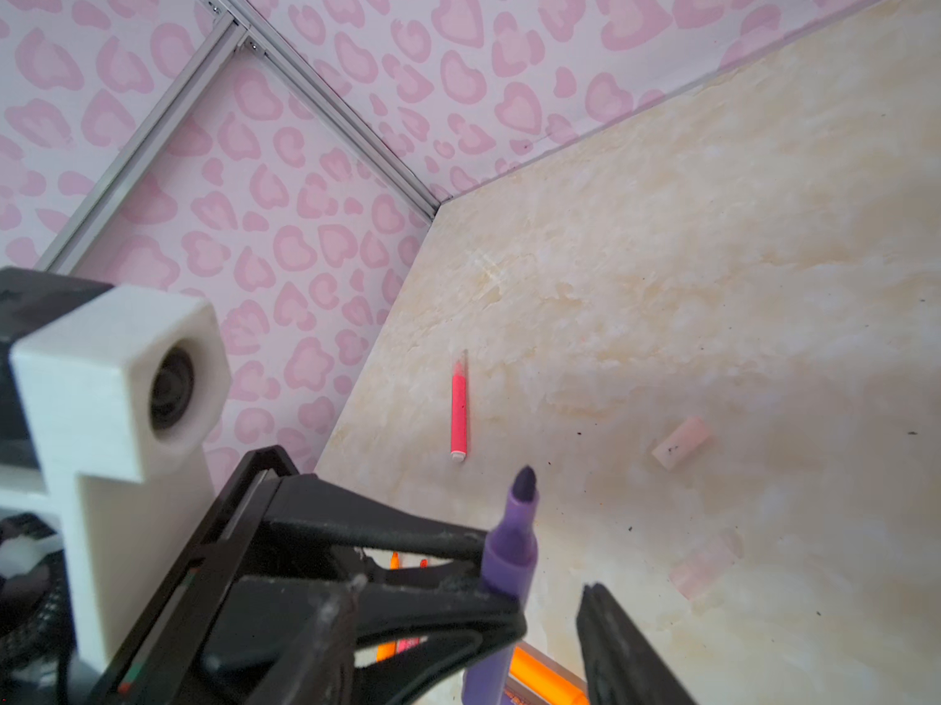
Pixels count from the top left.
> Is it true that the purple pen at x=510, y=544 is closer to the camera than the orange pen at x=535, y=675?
Yes
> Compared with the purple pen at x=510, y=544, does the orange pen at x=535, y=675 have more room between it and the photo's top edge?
Yes
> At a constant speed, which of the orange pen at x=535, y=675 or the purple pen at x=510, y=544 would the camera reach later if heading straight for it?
The orange pen
